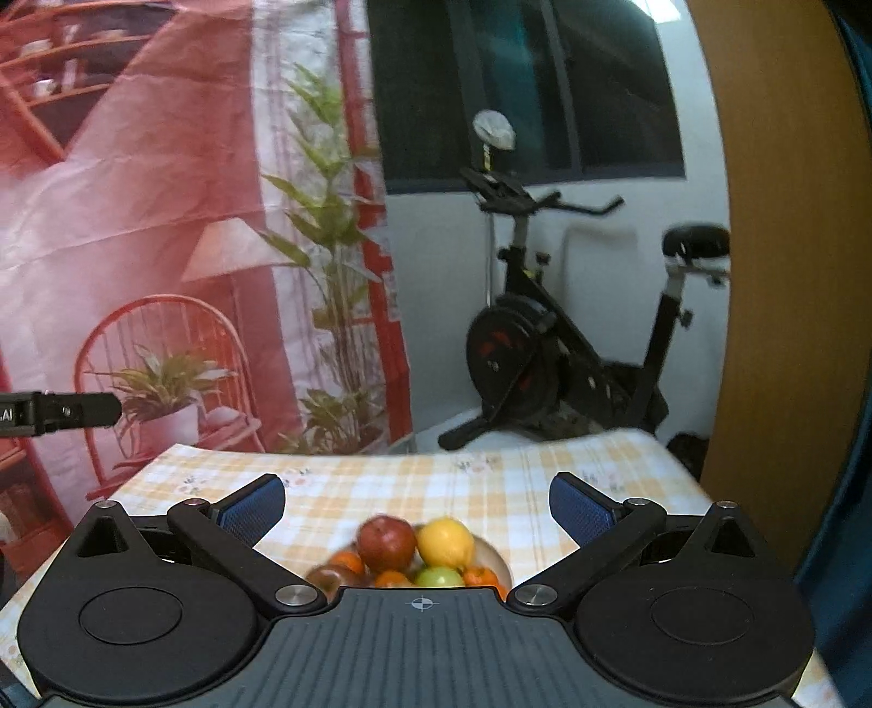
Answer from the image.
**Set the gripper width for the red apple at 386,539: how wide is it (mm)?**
58 mm

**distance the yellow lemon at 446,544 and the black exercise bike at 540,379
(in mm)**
1111 mm

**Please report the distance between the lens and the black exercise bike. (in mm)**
1389 mm

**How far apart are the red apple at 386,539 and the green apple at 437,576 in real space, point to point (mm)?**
66 mm

